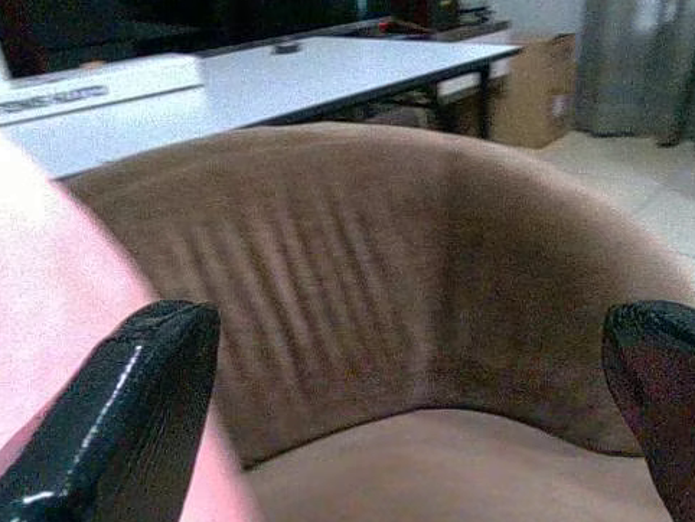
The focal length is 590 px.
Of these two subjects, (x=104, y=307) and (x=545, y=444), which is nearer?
(x=104, y=307)

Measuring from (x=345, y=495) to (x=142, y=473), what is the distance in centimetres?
63.0

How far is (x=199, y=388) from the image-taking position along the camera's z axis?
9.2 centimetres

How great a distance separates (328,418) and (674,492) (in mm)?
673

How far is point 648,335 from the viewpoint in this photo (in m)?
0.086

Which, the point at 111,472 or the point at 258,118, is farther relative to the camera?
the point at 258,118

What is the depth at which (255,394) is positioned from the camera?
0.687 metres

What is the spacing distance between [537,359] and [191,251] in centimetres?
41.9

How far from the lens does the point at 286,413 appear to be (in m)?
0.707

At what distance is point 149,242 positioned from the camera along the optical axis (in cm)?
65.3

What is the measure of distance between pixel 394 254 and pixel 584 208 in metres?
0.226

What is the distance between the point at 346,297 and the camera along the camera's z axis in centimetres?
71.4

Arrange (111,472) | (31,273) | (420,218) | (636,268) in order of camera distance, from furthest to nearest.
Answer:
(420,218) > (636,268) > (31,273) > (111,472)

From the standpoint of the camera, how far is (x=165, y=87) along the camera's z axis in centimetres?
111.4

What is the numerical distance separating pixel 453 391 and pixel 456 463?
4.15 inches

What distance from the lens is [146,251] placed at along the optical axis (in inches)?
25.54

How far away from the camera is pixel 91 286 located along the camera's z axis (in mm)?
250

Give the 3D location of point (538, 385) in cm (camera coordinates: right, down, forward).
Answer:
(22.9, 15.0, 69.4)

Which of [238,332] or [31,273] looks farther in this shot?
[238,332]

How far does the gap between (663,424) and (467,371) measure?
670 millimetres

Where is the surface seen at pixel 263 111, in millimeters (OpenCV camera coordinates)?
(-130, -229, 911)

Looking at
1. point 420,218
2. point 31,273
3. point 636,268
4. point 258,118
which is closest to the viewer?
point 31,273

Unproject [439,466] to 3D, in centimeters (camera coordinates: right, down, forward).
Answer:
(10.6, 23.9, 67.5)
